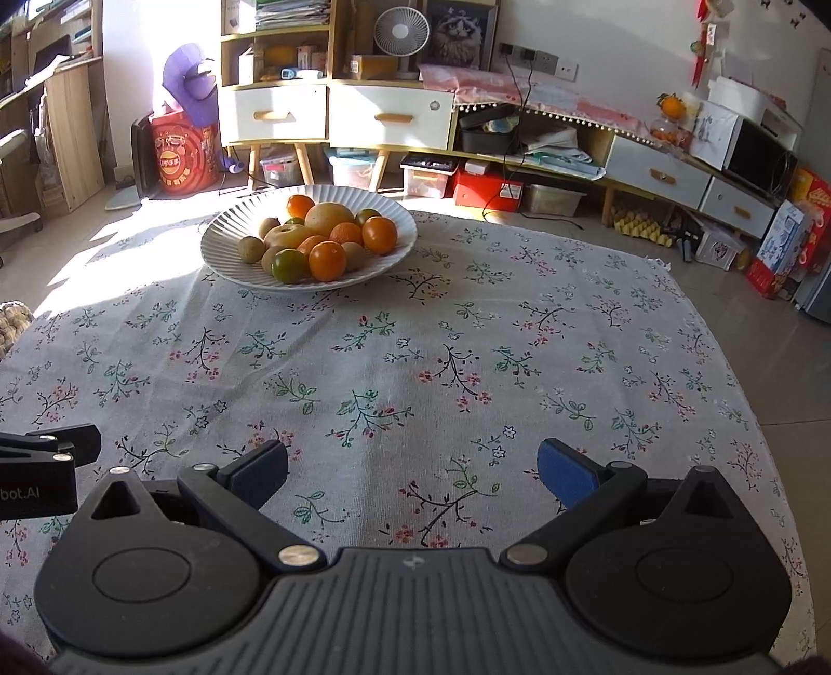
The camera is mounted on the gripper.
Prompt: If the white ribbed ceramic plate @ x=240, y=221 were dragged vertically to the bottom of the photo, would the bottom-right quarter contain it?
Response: no

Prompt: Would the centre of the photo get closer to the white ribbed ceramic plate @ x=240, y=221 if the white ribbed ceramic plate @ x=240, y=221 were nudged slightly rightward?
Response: yes

